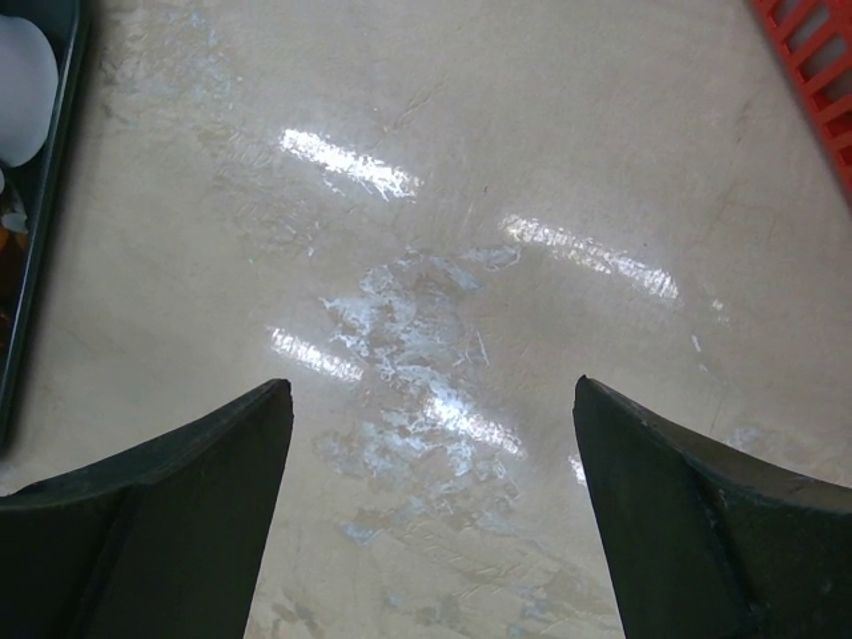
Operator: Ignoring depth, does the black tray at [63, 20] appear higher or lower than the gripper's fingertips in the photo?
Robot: Higher.
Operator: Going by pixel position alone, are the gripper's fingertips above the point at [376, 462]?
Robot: Yes.
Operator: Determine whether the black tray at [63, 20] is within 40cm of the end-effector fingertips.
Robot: Yes.
